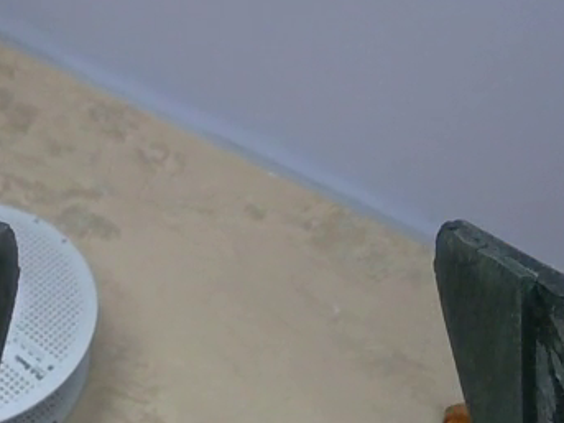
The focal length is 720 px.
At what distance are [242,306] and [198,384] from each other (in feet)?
0.307

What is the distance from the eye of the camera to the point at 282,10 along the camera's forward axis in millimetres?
736

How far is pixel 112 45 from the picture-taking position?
2.721ft

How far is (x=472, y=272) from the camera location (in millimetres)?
132

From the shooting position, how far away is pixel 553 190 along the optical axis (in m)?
0.754

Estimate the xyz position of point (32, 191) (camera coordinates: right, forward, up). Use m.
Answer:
(-0.244, 0.681, 0.019)

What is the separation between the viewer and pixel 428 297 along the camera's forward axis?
2.418ft

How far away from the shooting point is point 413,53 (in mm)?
716

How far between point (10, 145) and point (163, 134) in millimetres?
168

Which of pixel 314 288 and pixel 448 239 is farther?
pixel 314 288

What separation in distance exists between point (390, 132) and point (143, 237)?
28.8 centimetres

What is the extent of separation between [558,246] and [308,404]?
32.2 centimetres

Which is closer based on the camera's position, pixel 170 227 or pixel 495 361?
pixel 495 361

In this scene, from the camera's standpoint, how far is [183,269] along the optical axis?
67.0 cm

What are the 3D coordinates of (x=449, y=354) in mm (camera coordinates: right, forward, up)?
(155, 693, -133)

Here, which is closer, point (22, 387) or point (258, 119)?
point (22, 387)

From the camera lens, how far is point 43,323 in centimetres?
50.4

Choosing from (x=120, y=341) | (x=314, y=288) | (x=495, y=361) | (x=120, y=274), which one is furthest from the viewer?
(x=314, y=288)

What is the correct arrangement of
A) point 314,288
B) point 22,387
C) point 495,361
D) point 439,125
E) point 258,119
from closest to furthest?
point 495,361, point 22,387, point 314,288, point 439,125, point 258,119

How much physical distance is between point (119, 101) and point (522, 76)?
1.437 ft

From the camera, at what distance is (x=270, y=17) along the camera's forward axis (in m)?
0.743

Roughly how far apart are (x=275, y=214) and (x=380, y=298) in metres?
0.139

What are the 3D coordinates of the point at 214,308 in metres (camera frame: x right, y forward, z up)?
(-0.062, 0.647, -0.086)
